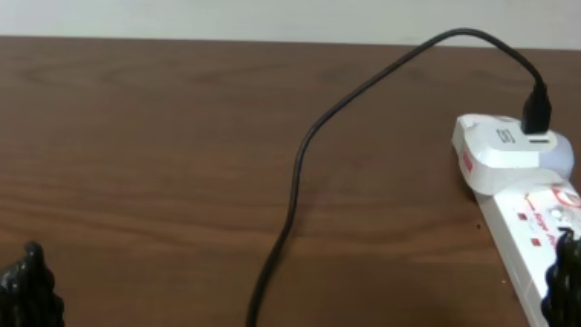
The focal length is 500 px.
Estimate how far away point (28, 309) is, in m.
0.081
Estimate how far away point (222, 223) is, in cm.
34.4
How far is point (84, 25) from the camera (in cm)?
62.1
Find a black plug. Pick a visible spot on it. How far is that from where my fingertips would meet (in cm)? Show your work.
Where the fingertips would meet: pixel (292, 300), depth: about 9.5 cm
Black plug: pixel (537, 110), depth: about 33.1 cm
Forward = object depth - fingertip depth = 33.1 - 9.5 = 23.6 cm
Right of the fingertips: about 16.4 cm
Down from the fingertips: about -4.0 cm
Straight-line distance = sqrt(forward^2 + right^2 + down^2) = sqrt(23.6^2 + 16.4^2 + (-4.0)^2) = 29.0 cm
